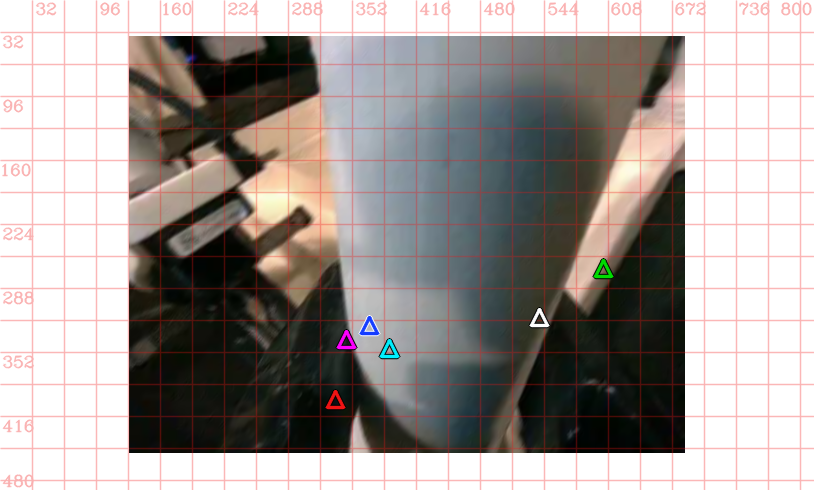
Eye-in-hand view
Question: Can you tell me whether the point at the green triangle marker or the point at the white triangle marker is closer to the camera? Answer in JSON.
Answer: {"estimate": "point at the white triangle marker"}

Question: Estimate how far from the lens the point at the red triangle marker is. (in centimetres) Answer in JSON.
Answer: {"estimate_cm": 6.8}

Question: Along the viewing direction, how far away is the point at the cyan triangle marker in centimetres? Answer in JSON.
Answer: {"estimate_cm": 6.3}

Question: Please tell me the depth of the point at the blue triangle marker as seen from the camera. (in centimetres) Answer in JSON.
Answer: {"estimate_cm": 6.4}

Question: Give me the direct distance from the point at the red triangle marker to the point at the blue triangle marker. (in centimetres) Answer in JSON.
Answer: {"estimate_cm": 1.7}

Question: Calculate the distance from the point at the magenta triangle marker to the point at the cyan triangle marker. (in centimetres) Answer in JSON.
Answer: {"estimate_cm": 1.4}

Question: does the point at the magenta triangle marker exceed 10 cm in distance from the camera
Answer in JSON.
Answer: {"estimate": false}

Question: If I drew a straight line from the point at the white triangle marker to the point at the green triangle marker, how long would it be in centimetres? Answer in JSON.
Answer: {"estimate_cm": 20.7}

